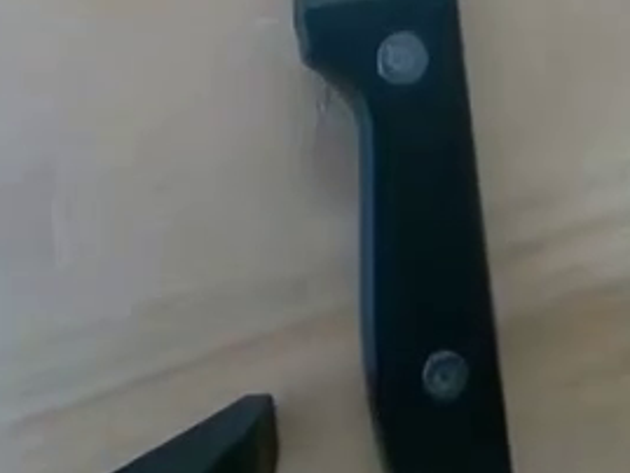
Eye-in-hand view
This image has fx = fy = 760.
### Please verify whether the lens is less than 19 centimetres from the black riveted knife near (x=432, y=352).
Yes

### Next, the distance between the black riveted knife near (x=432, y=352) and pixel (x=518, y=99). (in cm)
3.5

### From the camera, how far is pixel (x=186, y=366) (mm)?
102

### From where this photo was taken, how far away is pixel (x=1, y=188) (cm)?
9.9

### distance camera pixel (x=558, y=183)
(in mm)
100

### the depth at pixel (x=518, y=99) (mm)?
99

